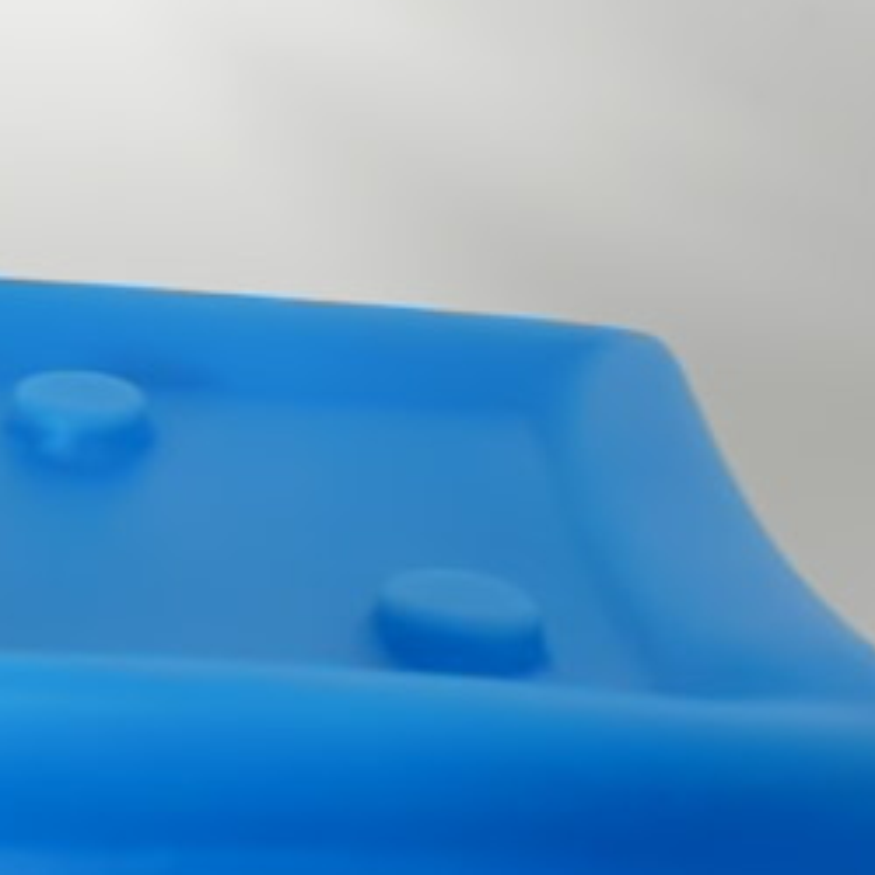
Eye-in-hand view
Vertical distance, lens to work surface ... 23.3 centimetres
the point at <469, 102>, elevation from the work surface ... 0.0 centimetres
